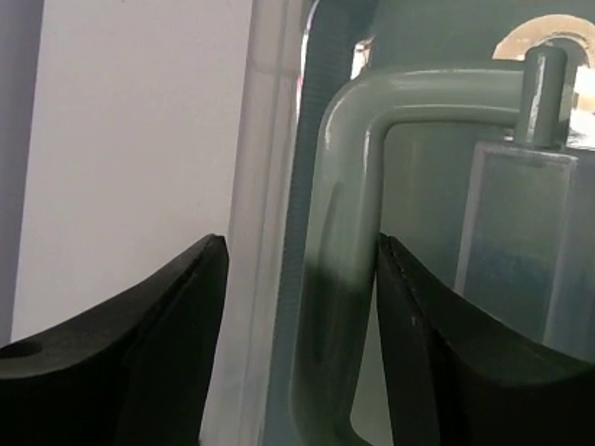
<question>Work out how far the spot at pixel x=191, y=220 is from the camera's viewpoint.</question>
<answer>0.525m</answer>
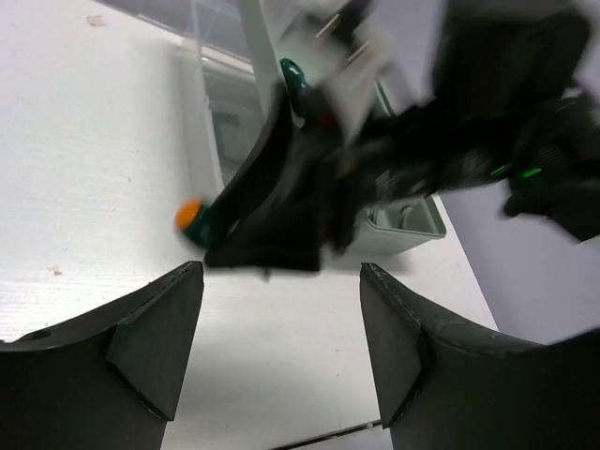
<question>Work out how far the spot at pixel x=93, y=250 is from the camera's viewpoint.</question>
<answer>0.416m</answer>
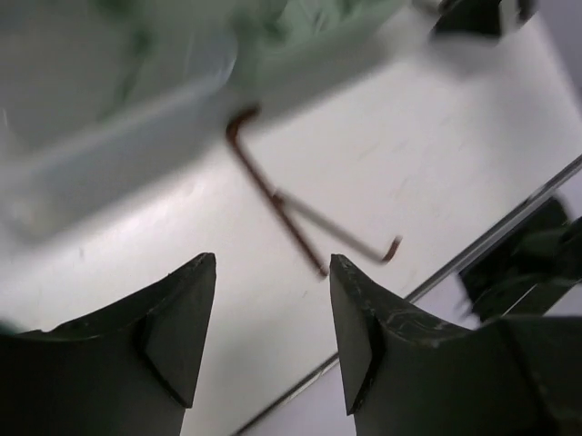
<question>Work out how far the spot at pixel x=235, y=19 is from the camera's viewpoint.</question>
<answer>0.219m</answer>
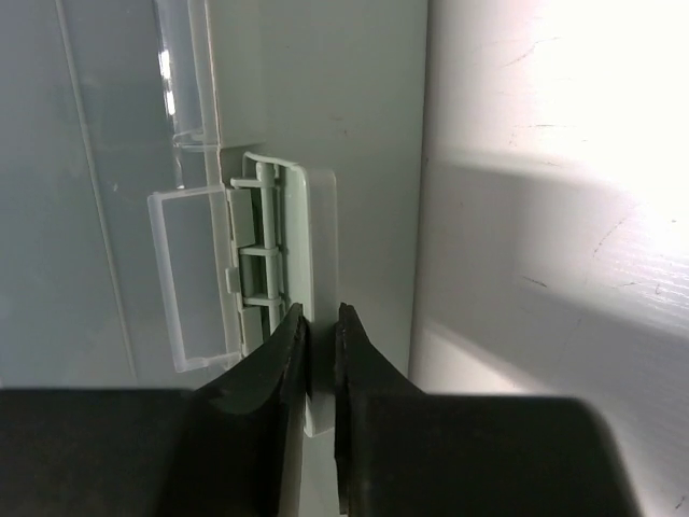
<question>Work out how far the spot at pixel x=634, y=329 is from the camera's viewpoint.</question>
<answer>0.140m</answer>
